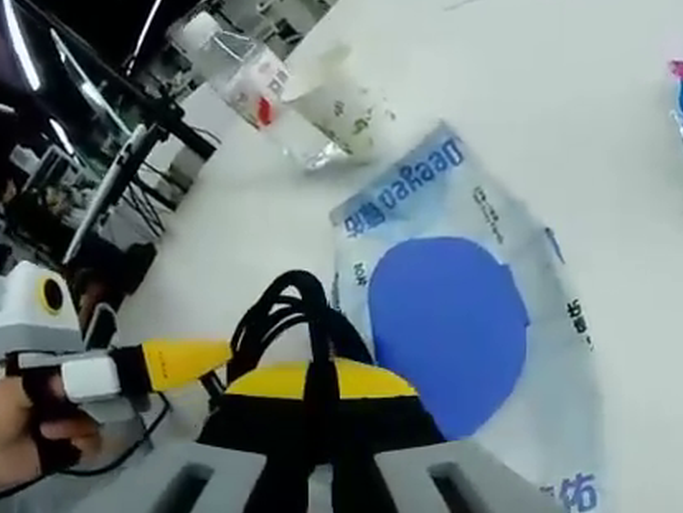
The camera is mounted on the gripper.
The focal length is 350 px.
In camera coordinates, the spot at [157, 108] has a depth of 586 millimetres.
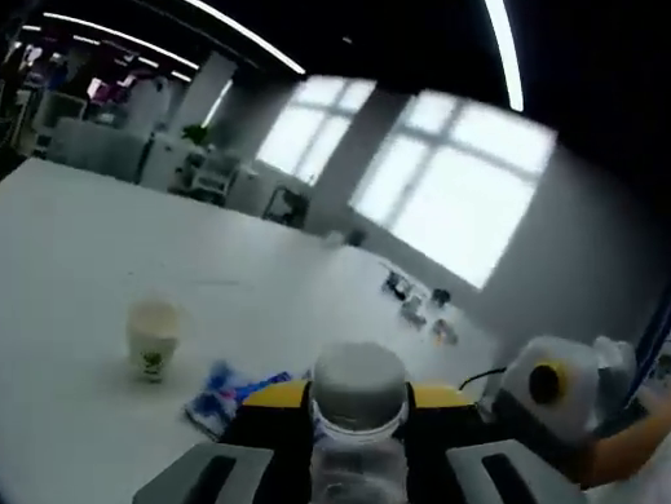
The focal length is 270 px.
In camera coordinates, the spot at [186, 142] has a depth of 2942 millimetres.
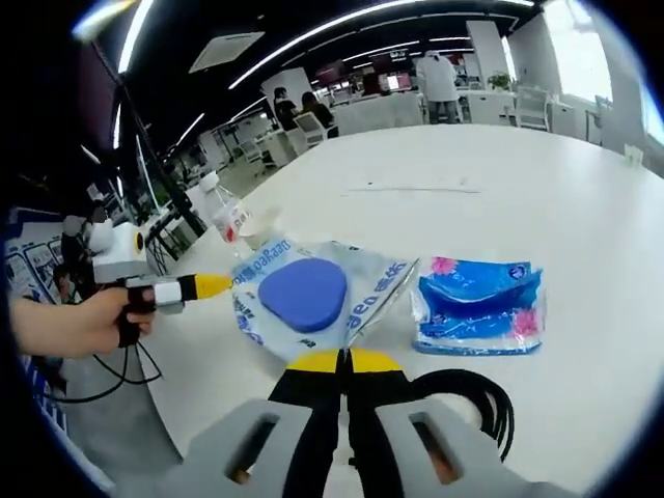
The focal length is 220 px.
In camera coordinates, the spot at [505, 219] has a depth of 258 millimetres.
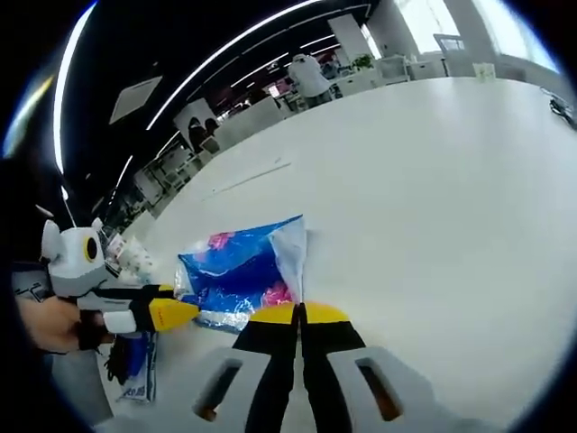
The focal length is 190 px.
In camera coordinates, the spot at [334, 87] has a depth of 2311 millimetres.
